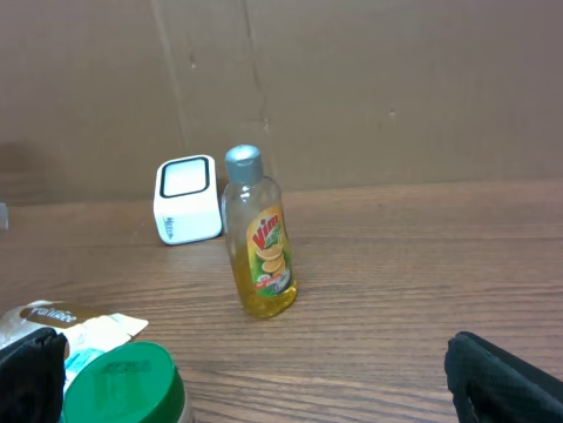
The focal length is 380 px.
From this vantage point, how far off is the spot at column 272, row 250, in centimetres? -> 34.6 centimetres.
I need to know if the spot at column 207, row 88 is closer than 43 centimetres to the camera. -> No.
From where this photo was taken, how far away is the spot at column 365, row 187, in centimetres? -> 61.2 centimetres.
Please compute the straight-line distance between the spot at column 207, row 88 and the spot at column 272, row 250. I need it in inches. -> 14.0 inches.
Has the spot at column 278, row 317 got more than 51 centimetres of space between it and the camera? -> No.
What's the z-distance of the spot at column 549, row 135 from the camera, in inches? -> 20.8 inches.
